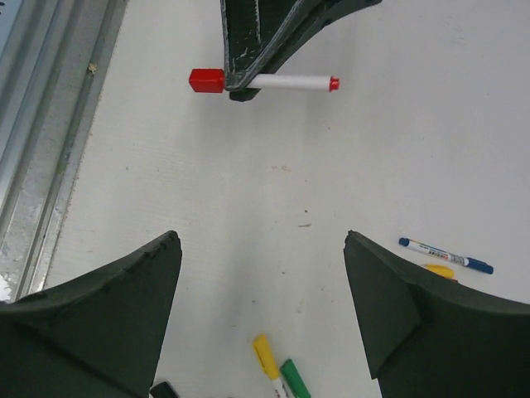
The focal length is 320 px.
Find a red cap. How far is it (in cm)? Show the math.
Location: (204, 80)
Opposite edges: (189, 80), (224, 80)
Span in pixels = 224 - 189 = 35 px
Real span ≈ 2.5 cm
Distance from the camera = focal length * real span / span in pixels = 320 * 2.5 / 35 = 22.9 cm
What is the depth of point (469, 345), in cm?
6.1
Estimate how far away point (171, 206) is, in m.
0.318
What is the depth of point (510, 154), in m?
0.486
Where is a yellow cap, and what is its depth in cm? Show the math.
Location: (262, 347)
Opposite edges: (257, 335), (273, 379)
Span in pixels = sqrt((273 - 257)^2 + (379 - 335)^2) = 47 px
Real span ≈ 4.2 cm
Distance from the camera = focal length * real span / span in pixels = 320 * 4.2 / 47 = 28.6 cm
